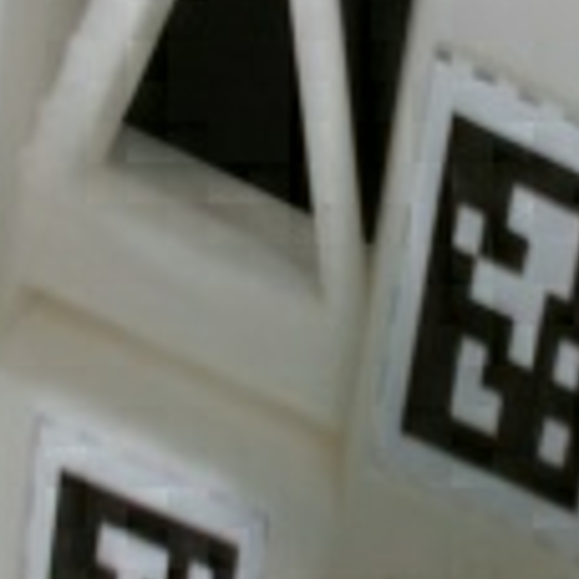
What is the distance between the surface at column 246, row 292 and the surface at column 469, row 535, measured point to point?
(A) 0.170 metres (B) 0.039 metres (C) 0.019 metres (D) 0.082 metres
(B) 0.039 metres
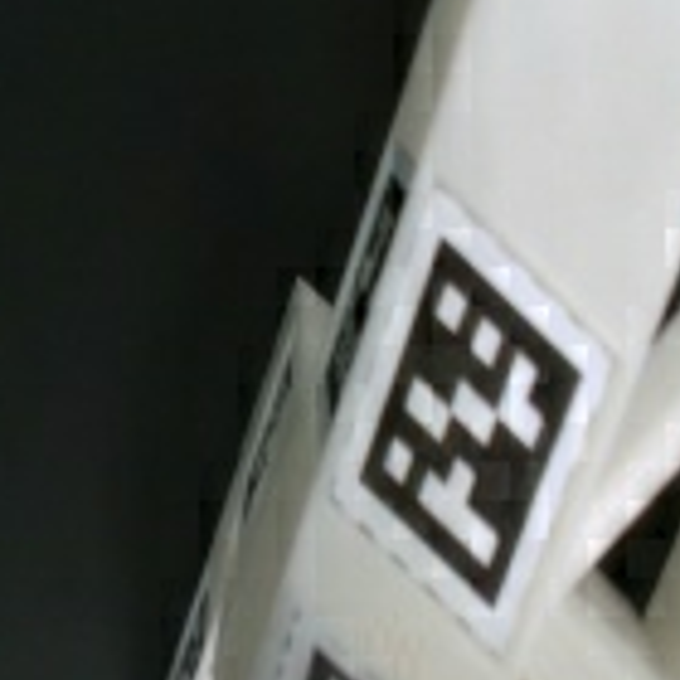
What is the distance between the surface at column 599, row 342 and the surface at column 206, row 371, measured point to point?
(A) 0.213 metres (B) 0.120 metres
(B) 0.120 metres
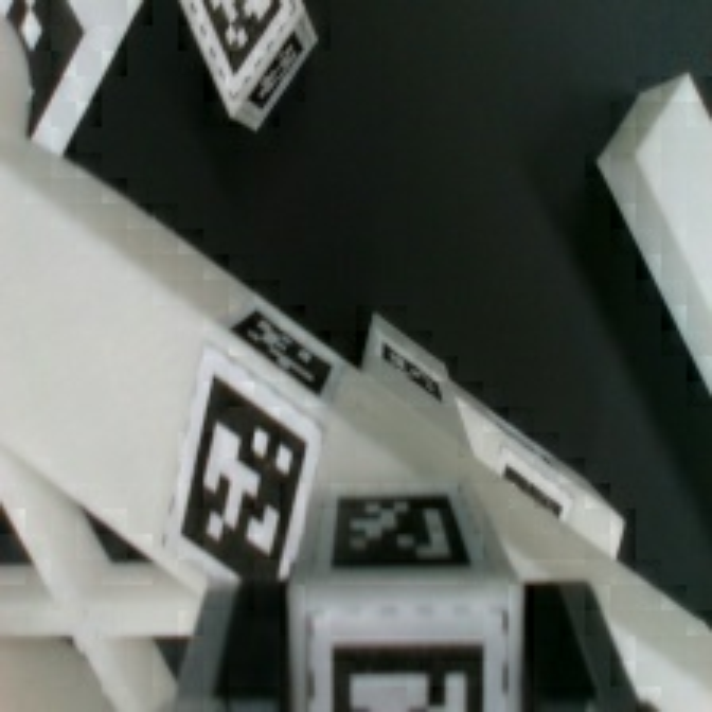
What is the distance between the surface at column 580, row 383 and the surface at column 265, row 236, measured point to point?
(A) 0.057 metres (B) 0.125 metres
(B) 0.125 metres
